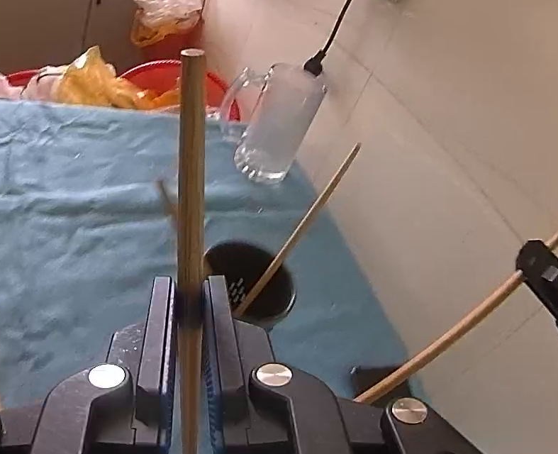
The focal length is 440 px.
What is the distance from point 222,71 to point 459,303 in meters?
0.890

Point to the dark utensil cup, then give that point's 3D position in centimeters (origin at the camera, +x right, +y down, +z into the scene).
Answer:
[254,294], at (-1.9, 5.6, 36.3)

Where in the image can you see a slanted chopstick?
(464, 329)

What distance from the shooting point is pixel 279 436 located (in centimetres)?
7.5

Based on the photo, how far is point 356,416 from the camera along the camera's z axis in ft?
0.262

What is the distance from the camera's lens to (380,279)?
2.289 feet

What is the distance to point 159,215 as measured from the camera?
0.481 meters

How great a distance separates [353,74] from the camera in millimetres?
724

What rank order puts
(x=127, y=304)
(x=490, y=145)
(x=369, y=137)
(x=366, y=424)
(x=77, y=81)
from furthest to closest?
(x=77, y=81) → (x=369, y=137) → (x=490, y=145) → (x=127, y=304) → (x=366, y=424)

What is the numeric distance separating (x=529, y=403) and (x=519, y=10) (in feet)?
1.585

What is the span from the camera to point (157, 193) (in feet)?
1.654

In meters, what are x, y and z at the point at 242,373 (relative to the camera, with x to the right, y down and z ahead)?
(-0.007, 0.031, 0.088)

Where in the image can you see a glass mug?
[276, 123]

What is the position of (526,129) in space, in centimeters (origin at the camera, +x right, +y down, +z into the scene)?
(31.3, -10.7, 47.0)

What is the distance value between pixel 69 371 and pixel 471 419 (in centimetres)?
51.7

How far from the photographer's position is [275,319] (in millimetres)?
330

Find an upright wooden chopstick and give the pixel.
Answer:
(192, 166)

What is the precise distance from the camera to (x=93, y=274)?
39.1cm

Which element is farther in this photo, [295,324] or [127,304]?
[295,324]

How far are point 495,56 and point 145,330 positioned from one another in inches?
22.17

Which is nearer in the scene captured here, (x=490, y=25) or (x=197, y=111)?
(x=197, y=111)
